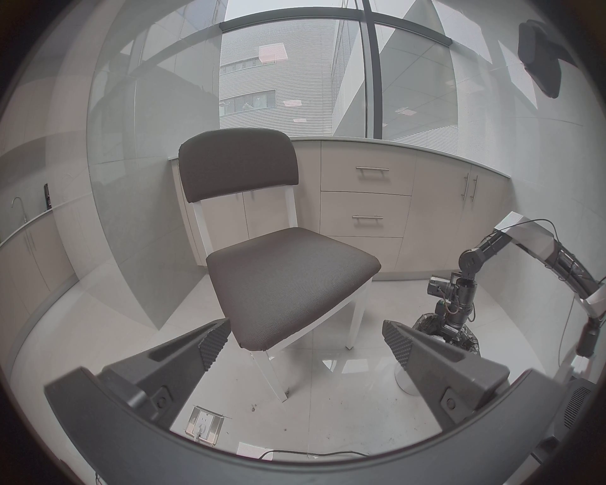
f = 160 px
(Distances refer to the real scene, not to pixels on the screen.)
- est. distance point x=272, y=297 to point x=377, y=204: 66.2 cm.
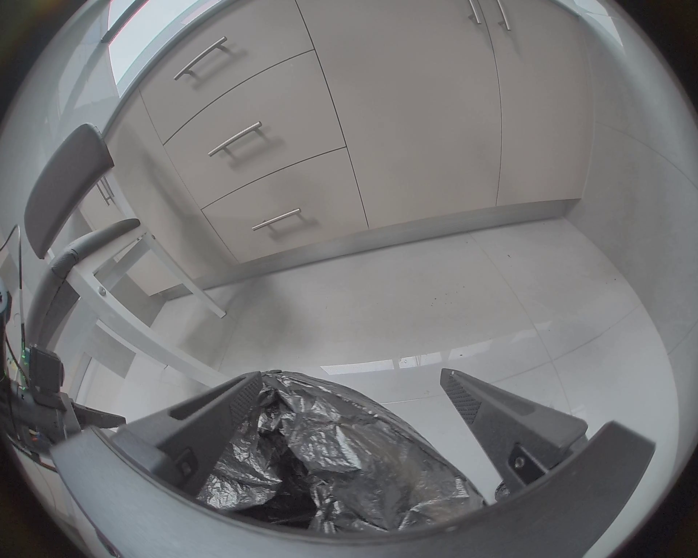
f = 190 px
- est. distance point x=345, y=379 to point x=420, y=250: 42.5 cm.
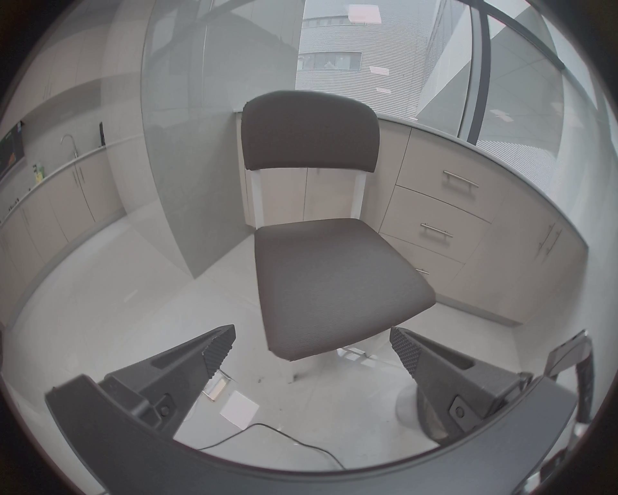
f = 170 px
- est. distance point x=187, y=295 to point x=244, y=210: 58.7 cm.
